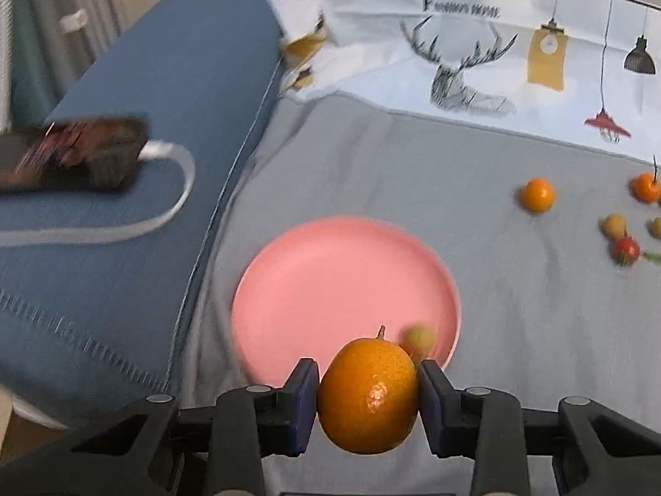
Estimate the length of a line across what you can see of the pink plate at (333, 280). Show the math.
Real span ≈ 20.3 cm
Opposite edges: (231, 311), (455, 284)
Span in the image = √((455 - 231)² + (311 - 284)²) = 226 px
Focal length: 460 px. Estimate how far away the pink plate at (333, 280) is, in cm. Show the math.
Distance = focal length × real span / span in the image = 460 × 20.3 / 226 = 41.3 cm
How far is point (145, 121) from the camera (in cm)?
32.1
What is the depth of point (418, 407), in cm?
13.4
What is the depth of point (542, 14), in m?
0.611
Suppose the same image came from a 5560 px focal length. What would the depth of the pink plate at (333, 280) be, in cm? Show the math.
Distance = focal length × real span / span in the image = 5560 × 20.3 / 226 = 499.4 cm
